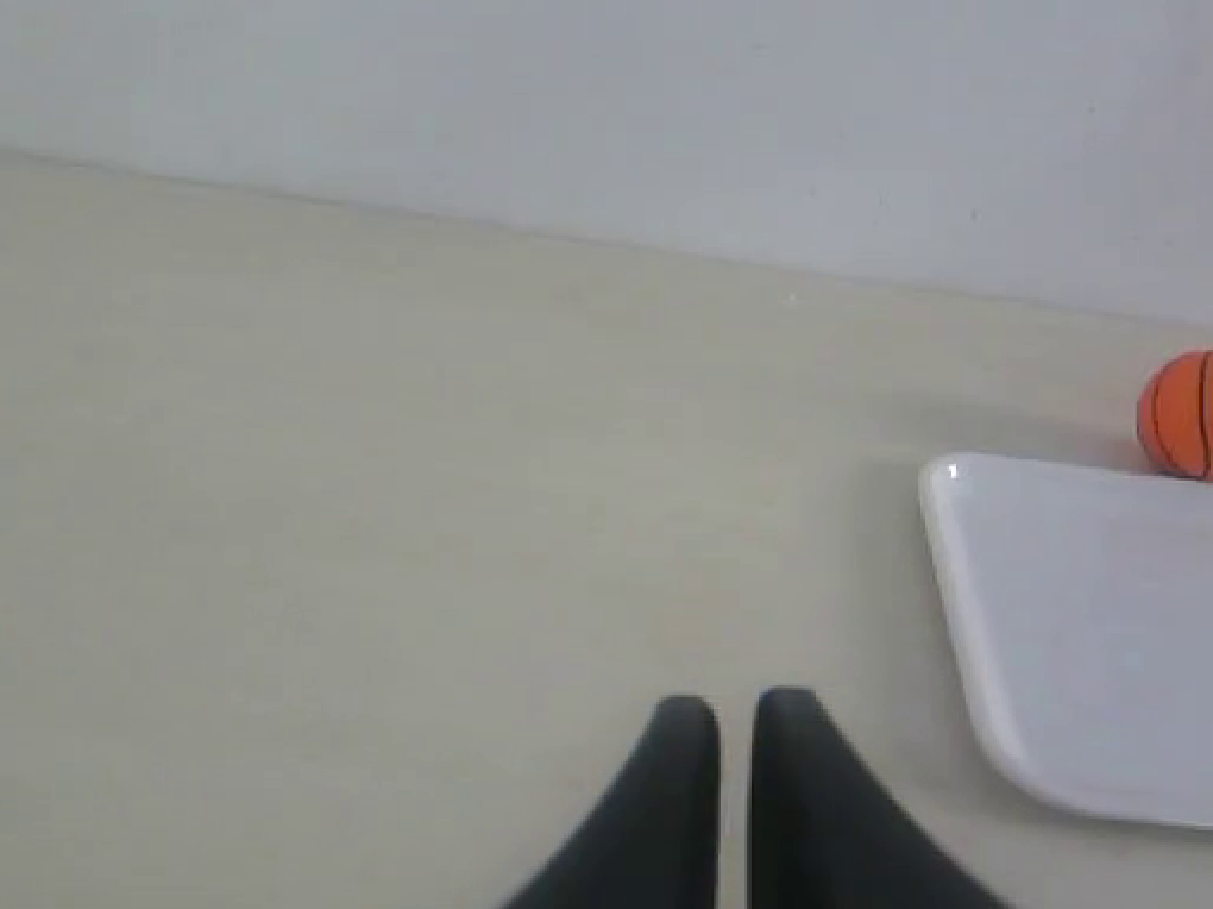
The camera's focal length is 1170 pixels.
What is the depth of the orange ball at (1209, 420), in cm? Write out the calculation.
Real size ~ 5.6 cm
Endpoints: (1209, 350), (1209, 479)
Size in pixels = 479 - 350 = 129 px
Depth = focal length * real size / size in pixels = 1170 * 5.6 / 129 = 50.8 cm
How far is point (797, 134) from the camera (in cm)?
62.1
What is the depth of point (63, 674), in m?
0.35
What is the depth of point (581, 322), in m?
0.58
